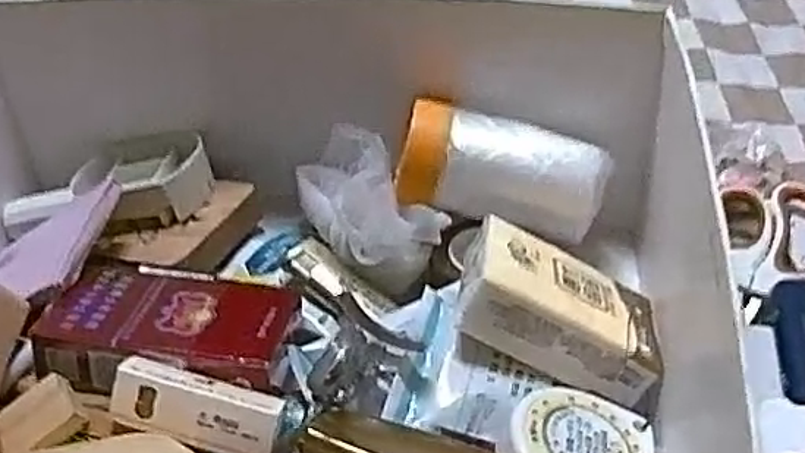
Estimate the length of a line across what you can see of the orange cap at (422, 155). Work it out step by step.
Real size ~ 4.3 cm
Endpoints: (411, 204), (437, 99)
Size in the image = sqrt((437 - 411)**2 + (204 - 99)**2) = 108 px
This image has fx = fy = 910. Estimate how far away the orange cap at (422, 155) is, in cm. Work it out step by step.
Distance from the camera = focal length * real size / size in the image = 910 * 4.3 / 108 = 36.2 cm
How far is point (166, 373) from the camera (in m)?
0.287
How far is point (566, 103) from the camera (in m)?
0.358
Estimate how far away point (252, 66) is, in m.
0.380
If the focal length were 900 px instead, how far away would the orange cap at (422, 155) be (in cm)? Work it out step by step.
Distance from the camera = focal length * real size / size in the image = 900 * 4.3 / 108 = 35.8 cm
